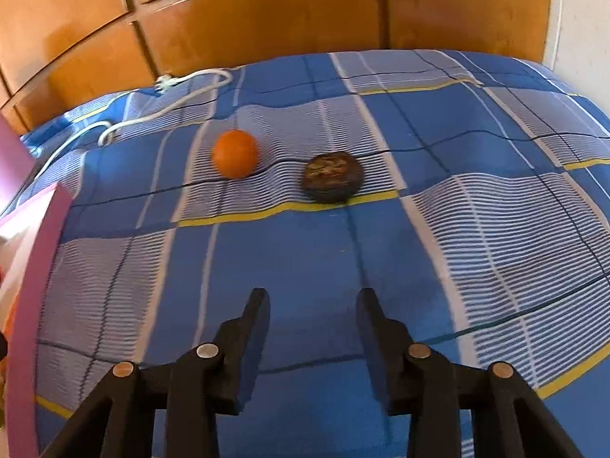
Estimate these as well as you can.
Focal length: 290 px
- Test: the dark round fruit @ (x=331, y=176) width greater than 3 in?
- No
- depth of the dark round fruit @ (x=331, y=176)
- 0.186 m
